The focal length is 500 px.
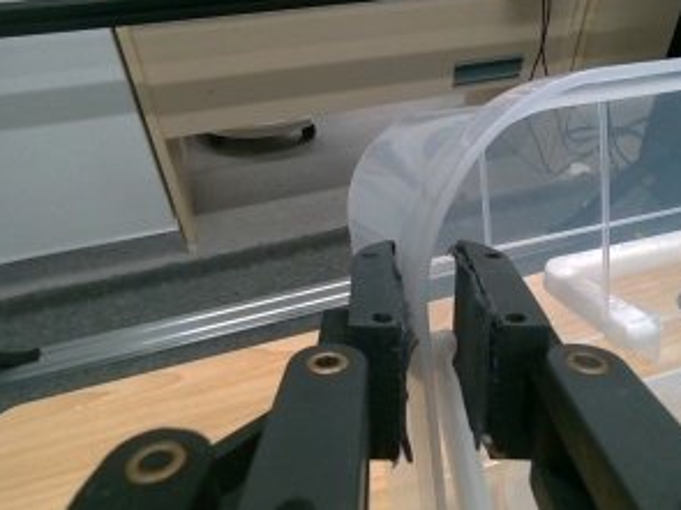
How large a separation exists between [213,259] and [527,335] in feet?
4.511

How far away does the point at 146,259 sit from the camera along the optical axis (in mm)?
1411

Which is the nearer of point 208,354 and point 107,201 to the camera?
point 208,354

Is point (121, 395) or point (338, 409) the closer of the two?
point (338, 409)

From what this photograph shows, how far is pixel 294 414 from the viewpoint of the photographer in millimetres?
62

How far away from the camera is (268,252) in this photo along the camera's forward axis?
4.629 feet

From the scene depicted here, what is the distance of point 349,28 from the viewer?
120.2cm

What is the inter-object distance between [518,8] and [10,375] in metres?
1.500

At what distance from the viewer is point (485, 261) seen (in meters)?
0.099

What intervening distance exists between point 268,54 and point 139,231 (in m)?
0.574

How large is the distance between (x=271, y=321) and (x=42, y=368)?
499 millimetres

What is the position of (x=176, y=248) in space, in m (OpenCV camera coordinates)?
(-0.451, -0.019, 1.421)

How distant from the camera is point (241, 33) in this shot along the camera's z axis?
3.760 feet

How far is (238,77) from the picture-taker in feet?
3.959

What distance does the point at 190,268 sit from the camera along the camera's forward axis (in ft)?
4.517

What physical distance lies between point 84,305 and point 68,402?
1.031 meters

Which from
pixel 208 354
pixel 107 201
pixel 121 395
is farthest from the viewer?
pixel 107 201

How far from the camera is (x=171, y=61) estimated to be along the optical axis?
3.764ft

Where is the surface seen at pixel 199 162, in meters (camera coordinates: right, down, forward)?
(-0.486, -0.322, 1.781)

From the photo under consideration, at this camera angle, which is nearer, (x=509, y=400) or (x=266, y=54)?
(x=509, y=400)

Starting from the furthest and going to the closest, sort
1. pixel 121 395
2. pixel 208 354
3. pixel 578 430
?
1. pixel 208 354
2. pixel 121 395
3. pixel 578 430

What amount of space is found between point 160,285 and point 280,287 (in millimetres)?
313

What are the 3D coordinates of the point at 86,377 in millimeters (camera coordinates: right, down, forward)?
(-546, 264, 1117)
